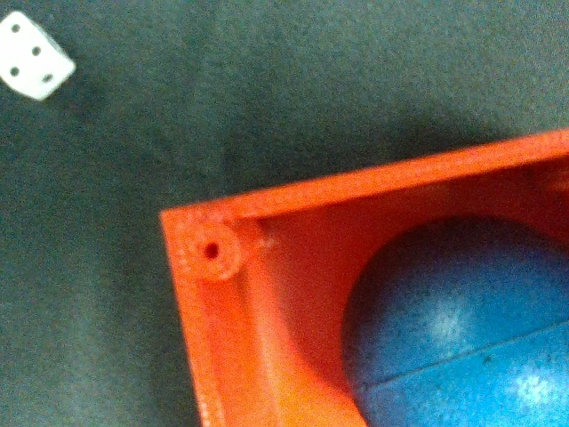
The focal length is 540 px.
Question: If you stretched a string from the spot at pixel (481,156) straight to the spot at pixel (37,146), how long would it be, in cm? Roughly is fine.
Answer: 14 centimetres

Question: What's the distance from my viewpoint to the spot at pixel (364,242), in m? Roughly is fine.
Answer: 0.17 metres

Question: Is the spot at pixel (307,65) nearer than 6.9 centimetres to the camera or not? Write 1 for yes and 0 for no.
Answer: 0

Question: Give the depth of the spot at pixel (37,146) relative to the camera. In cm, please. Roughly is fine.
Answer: 17 centimetres

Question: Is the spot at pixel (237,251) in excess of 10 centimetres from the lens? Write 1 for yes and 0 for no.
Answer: 0

